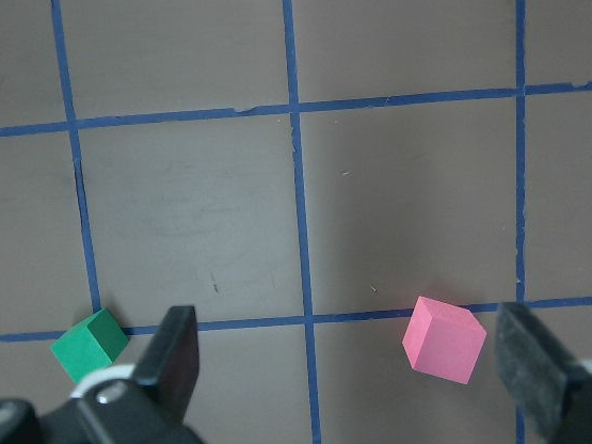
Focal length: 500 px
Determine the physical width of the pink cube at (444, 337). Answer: approx. 7.9 centimeters
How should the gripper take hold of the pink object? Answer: Gently, by two opposite sides.
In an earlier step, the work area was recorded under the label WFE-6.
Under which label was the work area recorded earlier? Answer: The work area was recorded under the label WFE-6.
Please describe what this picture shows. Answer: The picture shows a green cube and a pink cube resting on a grey surface marked with a grid of blue lines, with parts of a dark gripper visible at the lower edge.
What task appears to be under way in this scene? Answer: Possibly picking up or arranging blocks.
